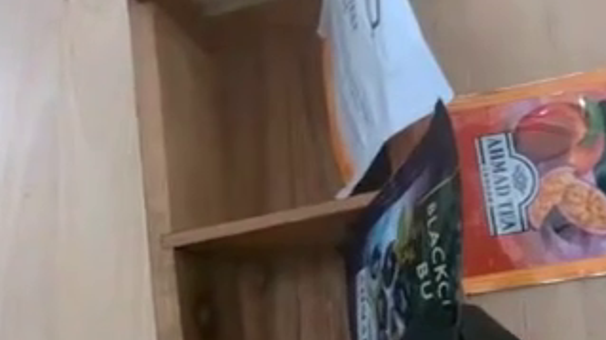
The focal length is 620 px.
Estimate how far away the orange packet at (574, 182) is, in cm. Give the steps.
Actual size ≈ 6.5 cm
Endpoints: (552, 80), (595, 277)
Size in pixels = √((595 − 552)² + (277 − 80)²) = 202 px
Depth = focal length × actual size / size in pixels = 620 × 6.5 / 202 = 20.0 cm
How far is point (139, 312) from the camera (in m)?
0.22
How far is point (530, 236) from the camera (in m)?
0.19
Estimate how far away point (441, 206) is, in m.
0.12
